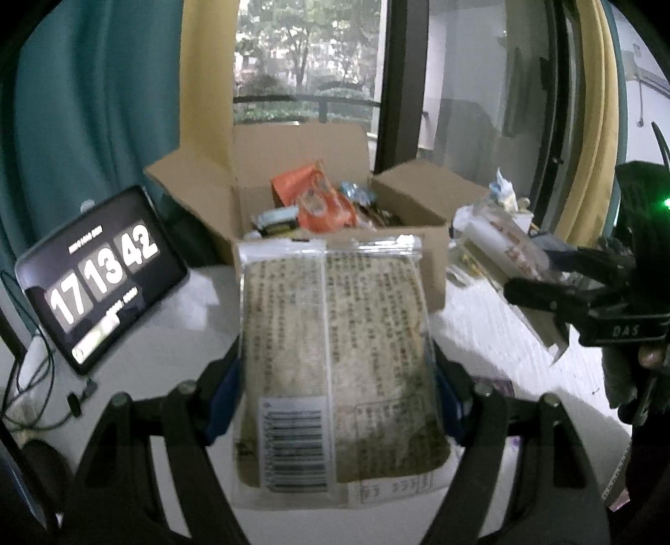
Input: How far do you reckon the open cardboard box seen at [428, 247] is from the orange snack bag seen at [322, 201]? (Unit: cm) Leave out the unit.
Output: 18.9
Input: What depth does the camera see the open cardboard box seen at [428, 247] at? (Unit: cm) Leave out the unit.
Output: 30.4
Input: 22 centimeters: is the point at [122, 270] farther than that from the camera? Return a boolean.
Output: true
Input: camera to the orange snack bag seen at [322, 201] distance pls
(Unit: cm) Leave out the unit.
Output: 40.6
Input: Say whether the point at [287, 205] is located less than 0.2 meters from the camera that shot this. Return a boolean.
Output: false
